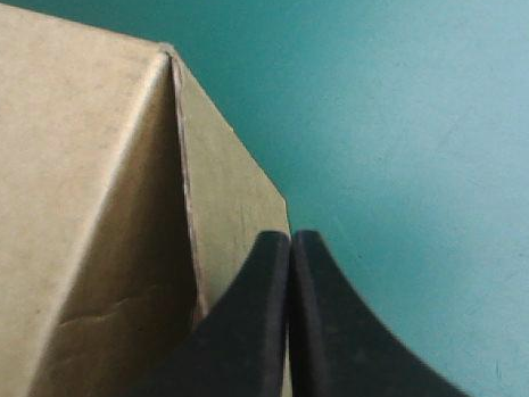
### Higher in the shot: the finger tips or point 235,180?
Point 235,180.

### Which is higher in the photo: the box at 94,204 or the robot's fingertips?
The box at 94,204.

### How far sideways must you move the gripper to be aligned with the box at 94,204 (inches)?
Left: 1.6 in.

